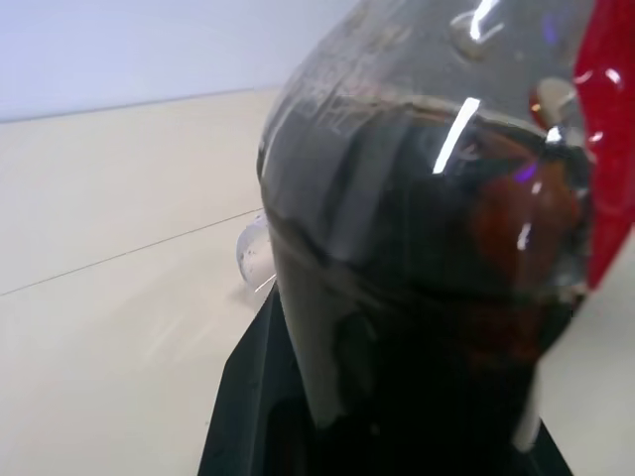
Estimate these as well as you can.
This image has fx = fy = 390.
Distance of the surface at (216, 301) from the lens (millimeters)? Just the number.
222
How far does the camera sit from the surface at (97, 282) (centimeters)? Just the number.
23.4
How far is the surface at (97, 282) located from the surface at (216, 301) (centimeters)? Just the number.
7.7
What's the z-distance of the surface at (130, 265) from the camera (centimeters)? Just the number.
24.9
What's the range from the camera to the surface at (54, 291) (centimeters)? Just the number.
22.5
